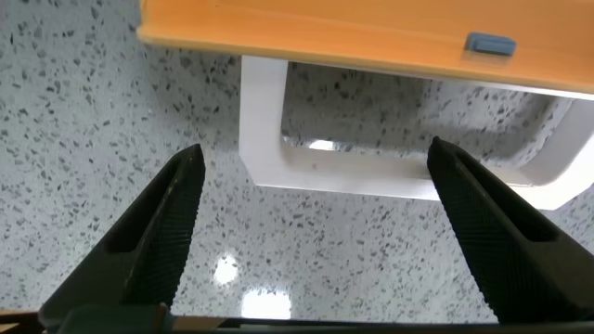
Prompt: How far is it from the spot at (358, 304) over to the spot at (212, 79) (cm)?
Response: ~17.7 cm

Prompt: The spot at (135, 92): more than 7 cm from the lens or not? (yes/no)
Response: Yes

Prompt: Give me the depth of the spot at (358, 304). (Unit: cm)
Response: Somewhere near 21.0 cm.

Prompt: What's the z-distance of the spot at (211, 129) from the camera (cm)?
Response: About 14.0 cm from the camera.

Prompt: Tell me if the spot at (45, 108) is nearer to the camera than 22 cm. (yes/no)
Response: Yes

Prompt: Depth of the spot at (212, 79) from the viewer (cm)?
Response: About 12.9 cm from the camera.

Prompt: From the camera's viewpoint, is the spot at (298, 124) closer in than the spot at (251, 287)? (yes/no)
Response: Yes

